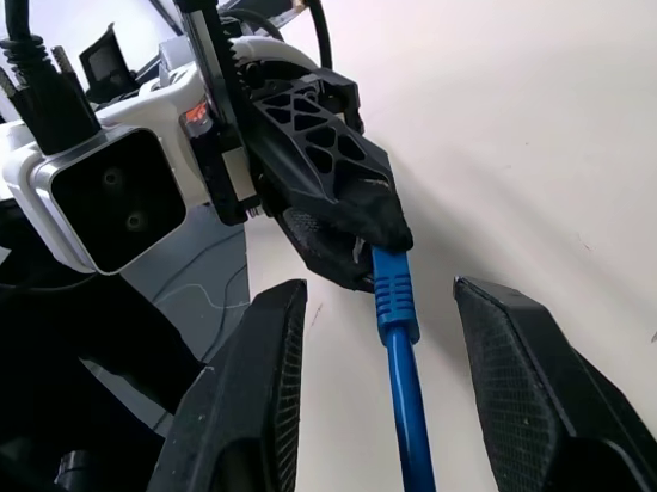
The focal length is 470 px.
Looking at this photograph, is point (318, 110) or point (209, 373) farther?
point (318, 110)

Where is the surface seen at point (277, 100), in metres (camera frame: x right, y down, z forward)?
(-0.017, -0.049, 0.160)

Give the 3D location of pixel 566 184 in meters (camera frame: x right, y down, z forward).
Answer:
(0.110, -0.028, 0.215)

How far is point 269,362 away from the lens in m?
0.067

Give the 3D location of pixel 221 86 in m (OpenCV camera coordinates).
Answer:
(-0.033, -0.050, 0.147)

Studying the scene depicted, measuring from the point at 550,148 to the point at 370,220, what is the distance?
0.167 meters

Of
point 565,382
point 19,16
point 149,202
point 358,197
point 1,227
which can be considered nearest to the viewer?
point 565,382

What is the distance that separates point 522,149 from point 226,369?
0.222m

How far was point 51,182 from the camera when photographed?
14.2 cm

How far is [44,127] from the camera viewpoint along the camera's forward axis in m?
0.146

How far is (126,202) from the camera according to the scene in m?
0.162

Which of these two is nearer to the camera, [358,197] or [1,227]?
[358,197]

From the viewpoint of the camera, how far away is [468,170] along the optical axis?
0.257 meters

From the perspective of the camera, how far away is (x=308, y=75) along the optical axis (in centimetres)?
18.3

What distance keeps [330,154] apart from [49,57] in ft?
0.320

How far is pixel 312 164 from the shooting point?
120 millimetres

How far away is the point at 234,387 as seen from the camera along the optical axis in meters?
0.063

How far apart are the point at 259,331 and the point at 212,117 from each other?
106mm

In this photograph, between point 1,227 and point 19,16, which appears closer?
point 19,16

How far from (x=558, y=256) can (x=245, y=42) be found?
0.510 feet

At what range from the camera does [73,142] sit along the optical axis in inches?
6.02

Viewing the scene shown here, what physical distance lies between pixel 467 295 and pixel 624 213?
135 millimetres

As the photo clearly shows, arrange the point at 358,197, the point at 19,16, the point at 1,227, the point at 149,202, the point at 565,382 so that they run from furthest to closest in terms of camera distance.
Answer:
the point at 1,227, the point at 149,202, the point at 19,16, the point at 358,197, the point at 565,382
